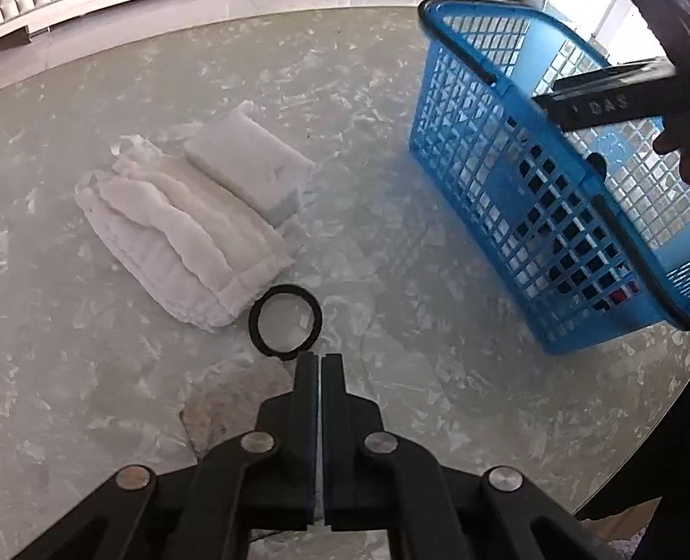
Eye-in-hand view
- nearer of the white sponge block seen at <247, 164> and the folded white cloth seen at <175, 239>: folded white cloth
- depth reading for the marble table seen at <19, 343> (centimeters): 20.6
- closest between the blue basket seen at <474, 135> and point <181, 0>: blue basket seen at <474, 135>
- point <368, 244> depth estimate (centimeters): 28.8
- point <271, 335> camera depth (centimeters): 24.5
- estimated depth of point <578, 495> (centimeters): 22.7
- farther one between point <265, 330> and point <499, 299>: point <499, 299>
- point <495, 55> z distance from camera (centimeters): 28.8
